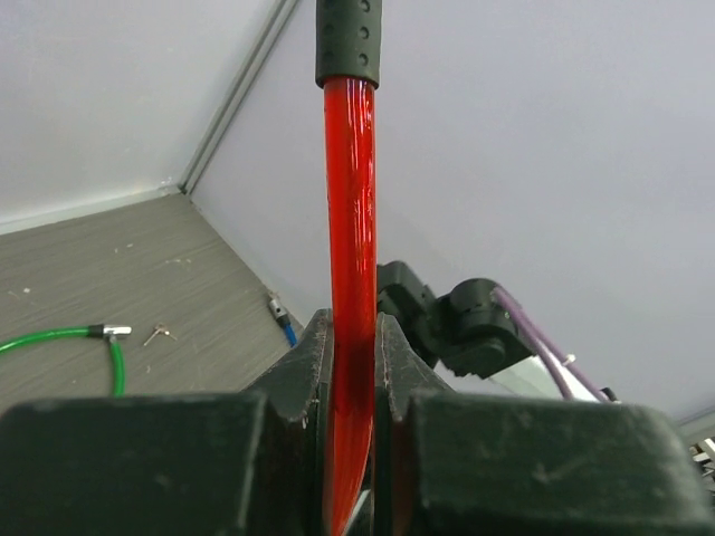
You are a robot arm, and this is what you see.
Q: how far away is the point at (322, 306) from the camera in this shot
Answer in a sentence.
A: Relative to the camera, the point at (322, 306) sits at a depth of 99.3 centimetres.
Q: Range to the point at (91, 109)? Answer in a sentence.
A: From the viewpoint of this photo, the point at (91, 109) is 66.1 centimetres away.
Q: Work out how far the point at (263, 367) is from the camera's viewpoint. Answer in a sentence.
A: The point at (263, 367) lies at roughly 82.4 centimetres from the camera.
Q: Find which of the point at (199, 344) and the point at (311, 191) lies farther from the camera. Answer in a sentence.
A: Comparing the point at (199, 344) with the point at (311, 191), the object at greater depth is the point at (311, 191).
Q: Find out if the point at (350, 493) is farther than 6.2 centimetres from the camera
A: yes
